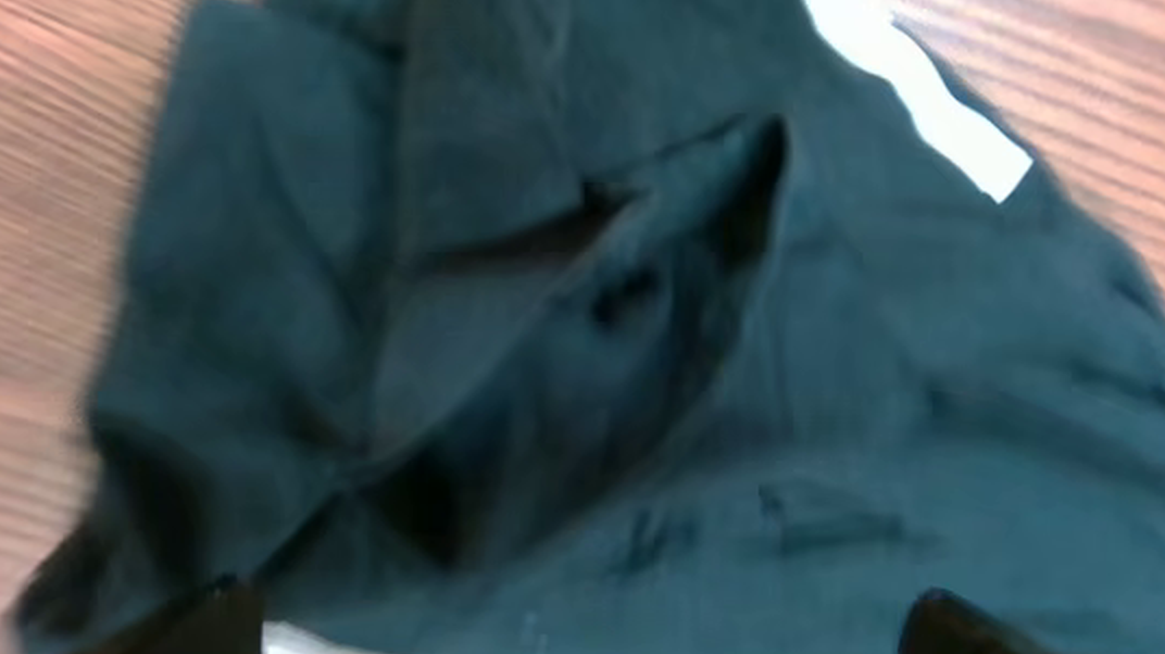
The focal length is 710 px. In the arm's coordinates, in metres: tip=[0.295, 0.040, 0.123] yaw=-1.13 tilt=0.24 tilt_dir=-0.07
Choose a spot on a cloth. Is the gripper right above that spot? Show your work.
Cloth: pixel (611, 374)
Going straight down, the gripper lands at: (534, 376)
Offset right in the picture ≈ 0.024 m
Offset up in the picture ≈ 0.000 m
Picture right, in the arm's axes = (cos(yaw), sin(yaw)) = (cos(-1.13), sin(-1.13)) = (0.427, -0.904)
Picture up, in the arm's axes = (-sin(yaw), cos(yaw)) = (0.904, 0.427)
Move = offset right * picture right + offset up * picture up = 0.024 * (0.427, -0.904) + 0.000 * (0.904, 0.427) = (0.010, -0.022) m
Goal = tip + move = (0.295, 0.040) + (0.010, -0.022) = (0.305, 0.018) m
Distance to move = sqrt(0.010^2 + (-0.022)^2) = 0.024 m
Lined up (within 0.02 m)? 0.024 >= 0.02, so no
